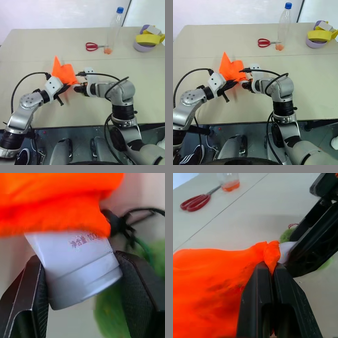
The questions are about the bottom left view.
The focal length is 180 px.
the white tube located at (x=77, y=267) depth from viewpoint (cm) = 7.8
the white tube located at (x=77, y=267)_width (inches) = 1.3
